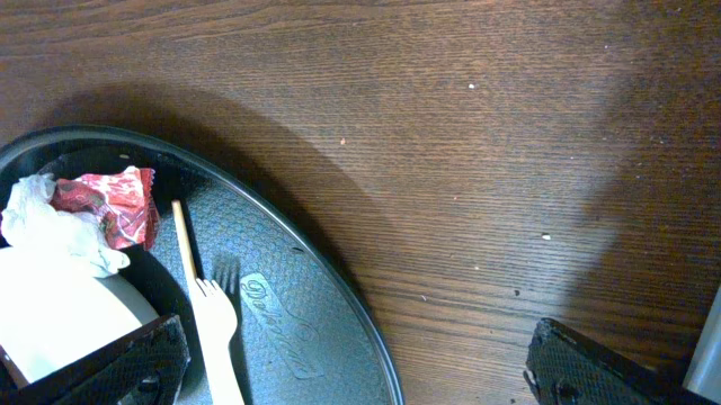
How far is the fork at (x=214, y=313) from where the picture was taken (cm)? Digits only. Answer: 25.2
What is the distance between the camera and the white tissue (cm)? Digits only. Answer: 23.9
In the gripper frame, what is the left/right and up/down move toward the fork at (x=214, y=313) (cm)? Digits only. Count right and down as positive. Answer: [-10.0, 10.4]
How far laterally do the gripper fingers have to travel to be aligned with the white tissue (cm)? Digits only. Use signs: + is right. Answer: -20.8
